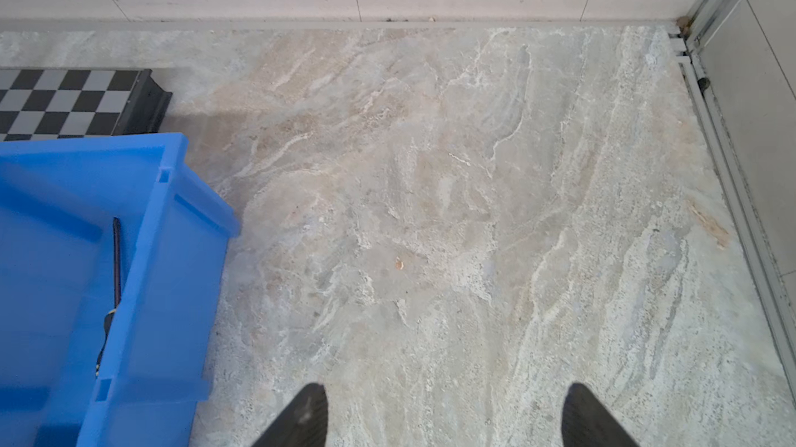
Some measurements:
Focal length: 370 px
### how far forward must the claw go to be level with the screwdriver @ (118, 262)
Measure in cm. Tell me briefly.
Approx. 22cm.

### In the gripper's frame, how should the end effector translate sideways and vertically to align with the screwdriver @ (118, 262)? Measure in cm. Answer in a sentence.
It's 32cm to the left and 14cm down in the gripper's frame.

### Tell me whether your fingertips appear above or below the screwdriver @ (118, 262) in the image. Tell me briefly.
The fingertips appear below the screwdriver @ (118, 262) in the image.

